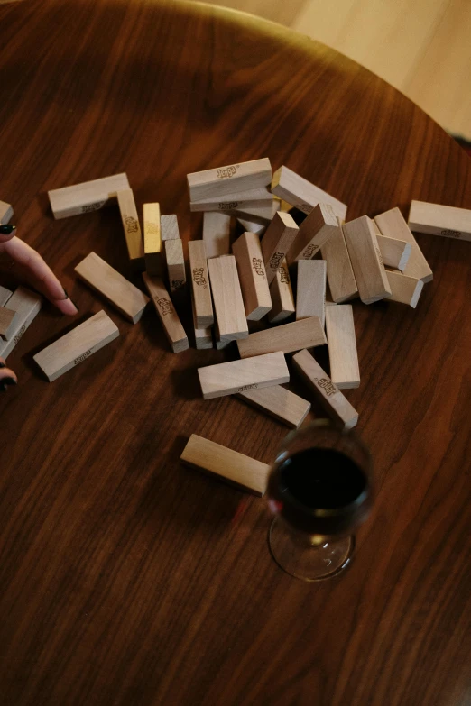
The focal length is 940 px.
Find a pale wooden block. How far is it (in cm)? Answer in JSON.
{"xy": [243, 375], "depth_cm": 82.6}
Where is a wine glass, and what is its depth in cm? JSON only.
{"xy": [318, 500], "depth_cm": 70.7}
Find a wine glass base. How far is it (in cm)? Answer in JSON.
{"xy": [309, 553], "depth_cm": 76.9}
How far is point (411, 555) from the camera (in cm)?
77.6
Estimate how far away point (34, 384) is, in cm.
83.0
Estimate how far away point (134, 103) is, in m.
0.954
